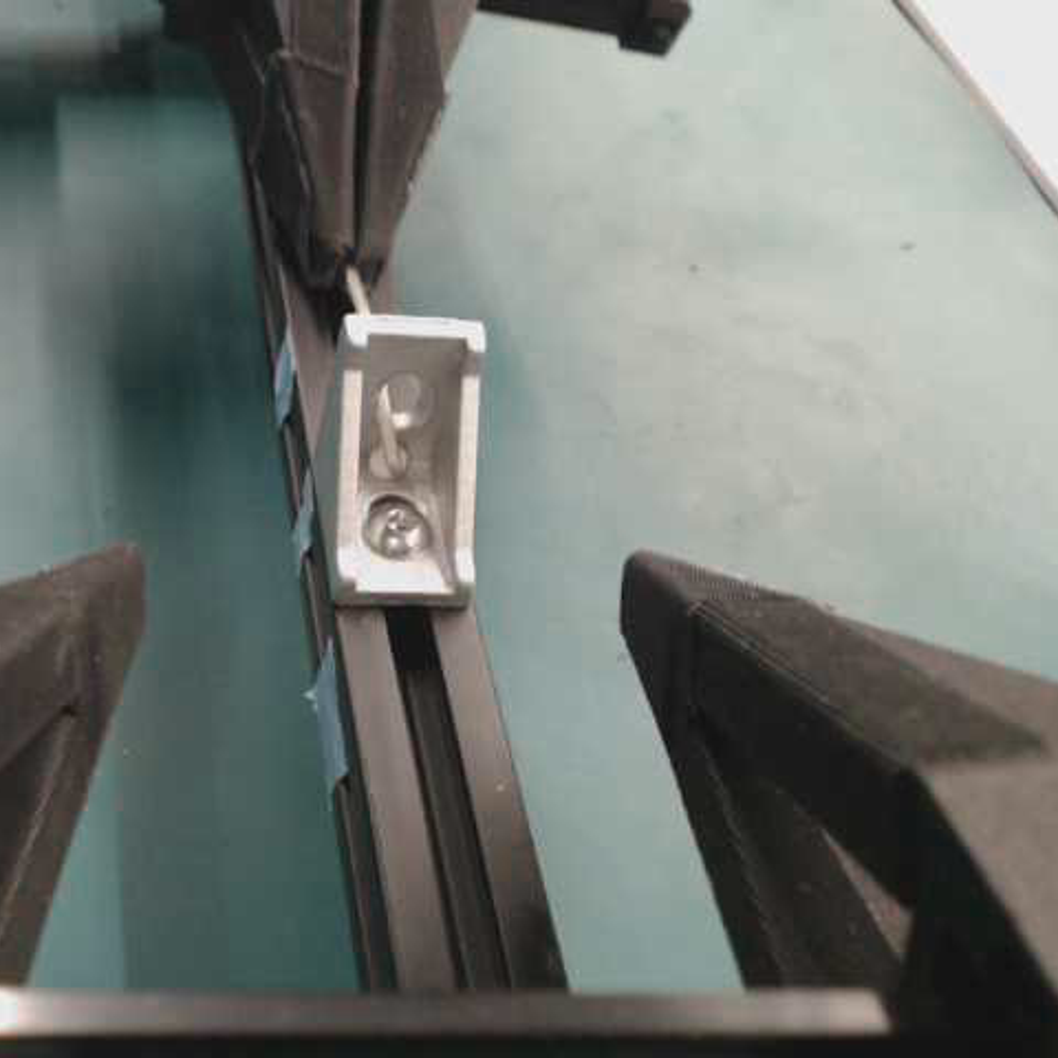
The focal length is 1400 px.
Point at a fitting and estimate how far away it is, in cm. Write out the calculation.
Location: (415, 474)
Opposite edges: (389, 602), (403, 318)
Span in pixels = sqrt((403 - 389)^2 + (602 - 318)^2) = 284 px
True span: about 3.7 cm
Distance from the camera = focal length * true span / span in pixels = 1400 * 3.7 / 284 = 18.2 cm
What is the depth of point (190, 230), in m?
0.29
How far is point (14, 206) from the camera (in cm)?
28.6
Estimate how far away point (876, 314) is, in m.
0.31
